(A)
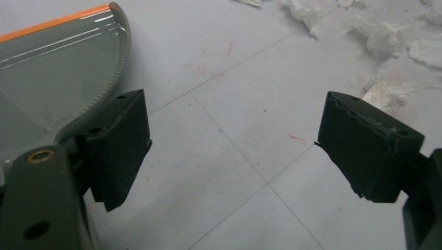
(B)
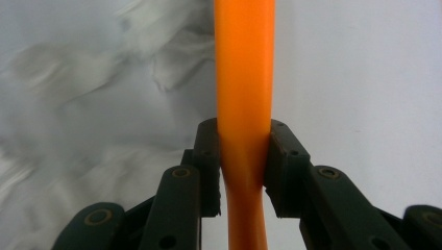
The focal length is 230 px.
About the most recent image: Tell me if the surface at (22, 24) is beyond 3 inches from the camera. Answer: Yes.
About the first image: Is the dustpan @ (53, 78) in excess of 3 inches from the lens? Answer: Yes.
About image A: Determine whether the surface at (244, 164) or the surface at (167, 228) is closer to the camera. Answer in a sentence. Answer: It's the surface at (167, 228).
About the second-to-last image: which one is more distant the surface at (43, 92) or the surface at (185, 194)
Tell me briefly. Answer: Probably the surface at (43, 92).
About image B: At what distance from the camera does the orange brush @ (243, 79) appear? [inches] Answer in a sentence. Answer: The camera is 3 inches from the orange brush @ (243, 79).
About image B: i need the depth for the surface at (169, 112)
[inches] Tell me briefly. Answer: Close to 6 inches.
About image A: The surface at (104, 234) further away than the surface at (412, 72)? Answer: No.
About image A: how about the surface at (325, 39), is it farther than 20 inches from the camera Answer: No.
